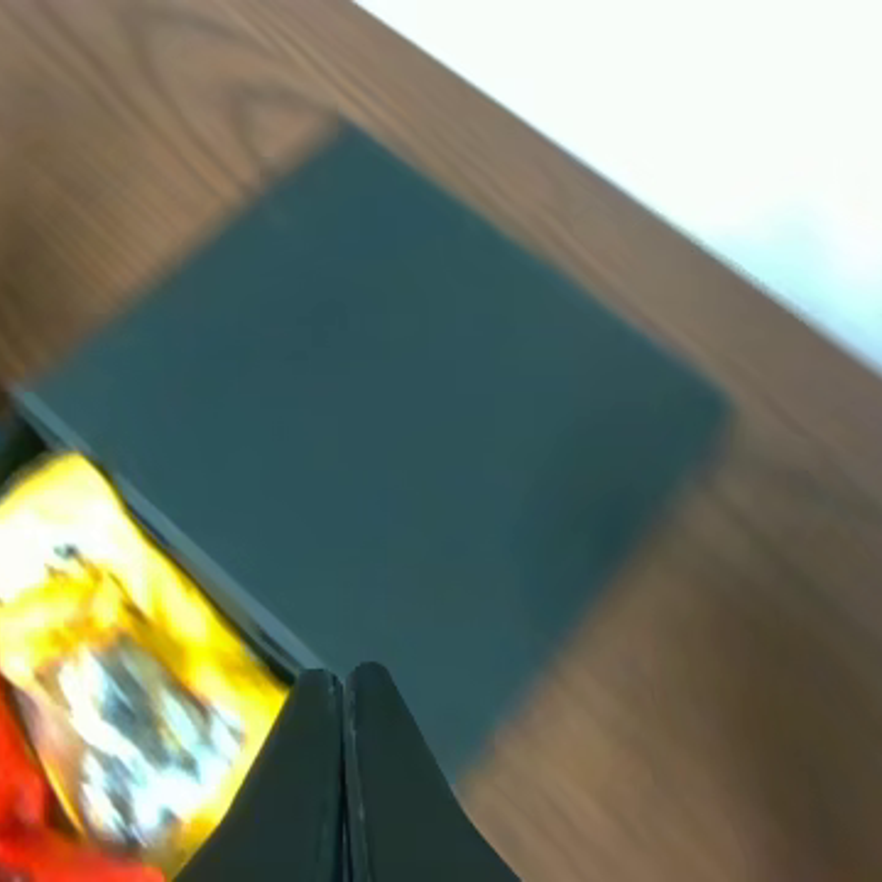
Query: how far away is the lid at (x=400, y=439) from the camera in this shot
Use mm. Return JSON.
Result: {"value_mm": 285}
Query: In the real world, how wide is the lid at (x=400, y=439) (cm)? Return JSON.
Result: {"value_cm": 19.3}
